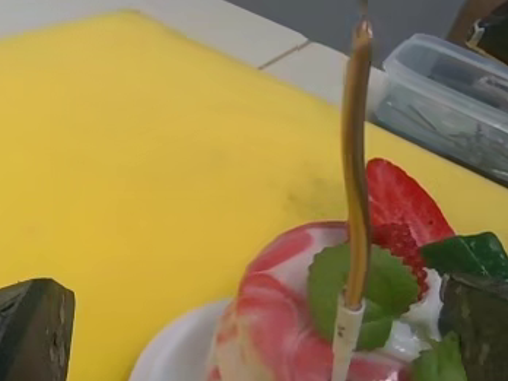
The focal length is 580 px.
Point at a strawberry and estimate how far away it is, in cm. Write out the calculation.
Location: (394, 237)
Edge pixels: (382, 225), (425, 277)
Apparent span = √((425 - 382)² + (277 - 225)²) = 67 px
Real span ≈ 1.6 cm
Depth = focal length · real span / apparent span = 580 · 1.6 / 67 = 13.9 cm
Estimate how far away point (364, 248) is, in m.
0.112
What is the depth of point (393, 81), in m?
0.427
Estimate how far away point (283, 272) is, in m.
0.146
